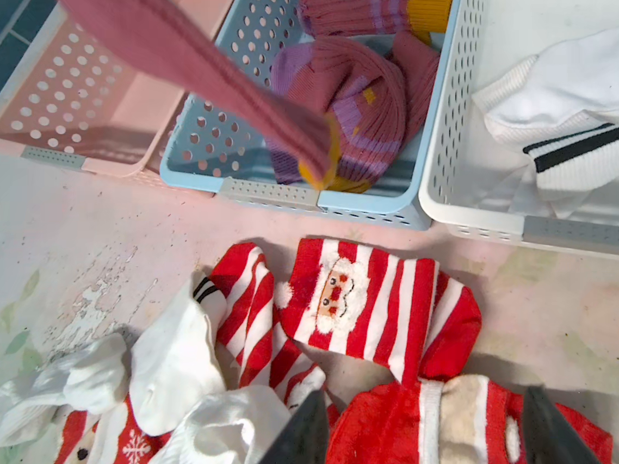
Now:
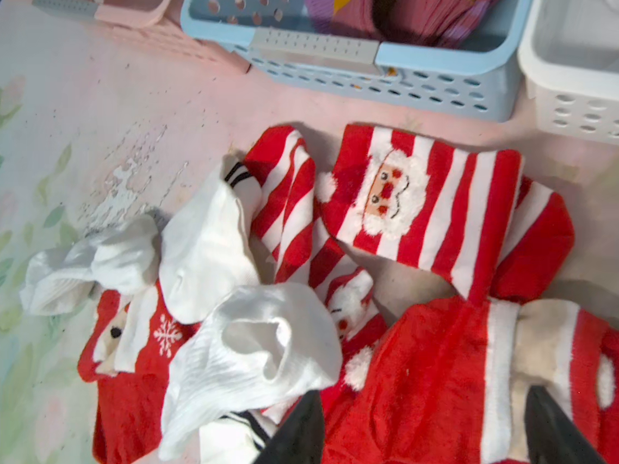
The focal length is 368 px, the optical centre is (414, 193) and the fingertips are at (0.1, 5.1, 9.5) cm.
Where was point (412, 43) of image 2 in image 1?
[344, 191]
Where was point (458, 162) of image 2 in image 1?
[391, 266]
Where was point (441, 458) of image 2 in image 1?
out of view
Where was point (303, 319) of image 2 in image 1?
[264, 417]
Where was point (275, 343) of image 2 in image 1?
[241, 443]
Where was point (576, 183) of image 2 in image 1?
[483, 275]
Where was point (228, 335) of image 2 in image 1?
[198, 440]
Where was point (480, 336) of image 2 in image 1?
[414, 413]
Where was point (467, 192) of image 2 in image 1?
[398, 292]
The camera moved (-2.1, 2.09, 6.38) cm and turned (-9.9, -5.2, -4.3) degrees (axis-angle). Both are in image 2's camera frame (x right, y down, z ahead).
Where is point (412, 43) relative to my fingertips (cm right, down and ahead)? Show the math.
Match in image 1: (344, 191)
Lens distortion: small, but non-square pixels can throw off triangulation
Estimated depth ≈ 23.1 cm
Right of the camera ≈ -0.1 cm
Down from the camera ≈ -8.8 cm
From the fingertips = (right, down, depth) − fingertips = (-0.1, -8.8, 23.1) − (0.1, 5.1, 9.5) = (-0.2, -13.9, 13.6) cm
Between the fingers? no
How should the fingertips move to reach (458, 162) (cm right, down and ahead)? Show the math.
Match in image 1: (391, 266)
Lens distortion: small, but non-square pixels can throw off triangulation
Estimated depth ≈ 23.5 cm
Right of the camera ≈ 2.8 cm
Down from the camera ≈ -1.8 cm
From the fingertips = (right, down, depth) − fingertips = (2.8, -1.8, 23.5) − (0.1, 5.1, 9.5) = (2.7, -6.9, 14.0) cm
Between the fingers? no
